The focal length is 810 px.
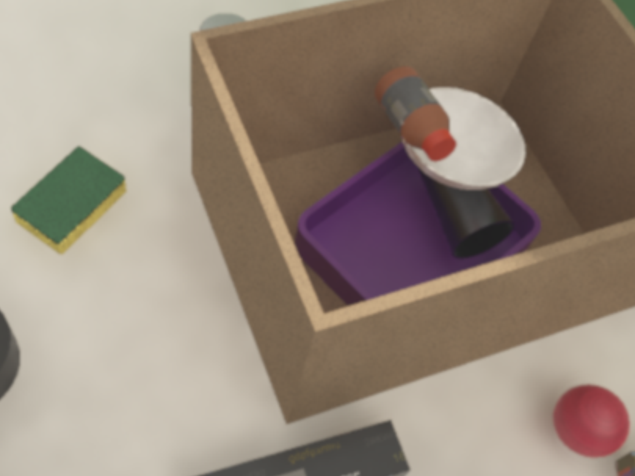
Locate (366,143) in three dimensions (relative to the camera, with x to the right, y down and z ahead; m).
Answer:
(0.056, -0.110, 0.939)

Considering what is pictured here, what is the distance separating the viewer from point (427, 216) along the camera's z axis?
0.895 metres

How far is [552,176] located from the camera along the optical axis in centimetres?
93.9

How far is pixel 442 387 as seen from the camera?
80.3 centimetres

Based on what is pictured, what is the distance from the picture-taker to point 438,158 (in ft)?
2.543

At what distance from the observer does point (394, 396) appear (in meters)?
0.791

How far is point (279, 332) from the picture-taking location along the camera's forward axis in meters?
0.684

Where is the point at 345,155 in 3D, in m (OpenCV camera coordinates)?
(0.032, -0.095, 0.926)

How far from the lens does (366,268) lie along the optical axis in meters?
0.852

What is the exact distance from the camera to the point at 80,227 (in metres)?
0.819

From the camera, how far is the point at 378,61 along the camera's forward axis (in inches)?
32.65

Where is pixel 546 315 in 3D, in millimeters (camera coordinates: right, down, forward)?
(214, 72, 773)
